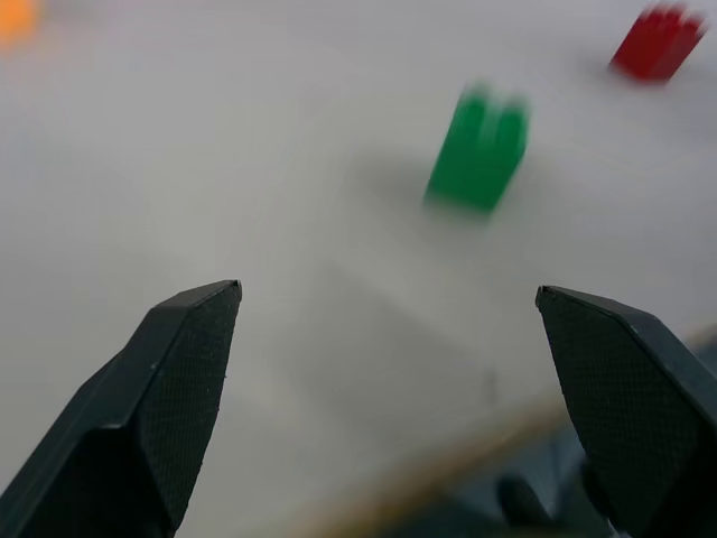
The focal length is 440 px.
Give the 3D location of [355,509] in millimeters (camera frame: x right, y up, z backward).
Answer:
(-1, -59, -107)

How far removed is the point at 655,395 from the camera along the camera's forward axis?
2.57 inches

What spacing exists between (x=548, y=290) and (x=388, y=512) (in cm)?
6.8

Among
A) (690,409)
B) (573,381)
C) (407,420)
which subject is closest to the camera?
(690,409)

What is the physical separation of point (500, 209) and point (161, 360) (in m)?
0.145

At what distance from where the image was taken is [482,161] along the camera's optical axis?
169mm

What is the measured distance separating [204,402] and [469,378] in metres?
0.080

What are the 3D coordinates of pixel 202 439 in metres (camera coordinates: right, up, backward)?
(-0.027, -0.030, -0.077)

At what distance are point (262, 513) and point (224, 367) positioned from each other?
0.037 meters

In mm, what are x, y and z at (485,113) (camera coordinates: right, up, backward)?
(50, 62, -175)

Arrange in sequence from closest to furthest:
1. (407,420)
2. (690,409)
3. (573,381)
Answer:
1. (690,409)
2. (573,381)
3. (407,420)

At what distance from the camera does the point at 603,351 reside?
0.077m

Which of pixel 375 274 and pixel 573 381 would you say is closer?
pixel 573 381

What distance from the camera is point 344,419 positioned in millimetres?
118

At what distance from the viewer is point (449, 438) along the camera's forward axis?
0.120 m

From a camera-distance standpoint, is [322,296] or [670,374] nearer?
[670,374]

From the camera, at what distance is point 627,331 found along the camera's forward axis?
0.070 m

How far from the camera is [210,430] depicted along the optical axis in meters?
0.081

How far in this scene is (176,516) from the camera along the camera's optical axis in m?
0.067

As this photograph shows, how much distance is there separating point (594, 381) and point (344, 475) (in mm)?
64

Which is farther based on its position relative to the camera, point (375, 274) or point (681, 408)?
point (375, 274)

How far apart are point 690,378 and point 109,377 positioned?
0.272ft

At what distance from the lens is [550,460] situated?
0.438 feet
